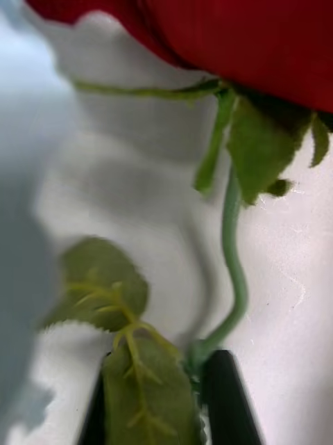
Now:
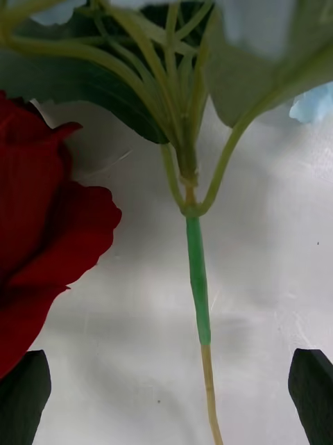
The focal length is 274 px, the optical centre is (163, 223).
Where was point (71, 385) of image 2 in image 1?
out of view
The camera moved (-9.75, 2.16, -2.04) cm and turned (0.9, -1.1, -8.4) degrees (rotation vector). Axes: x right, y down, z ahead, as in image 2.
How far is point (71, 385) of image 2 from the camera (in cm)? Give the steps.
Same point in image 1: out of view, so can't triangulate
Estimated depth ≈ 13.5 cm
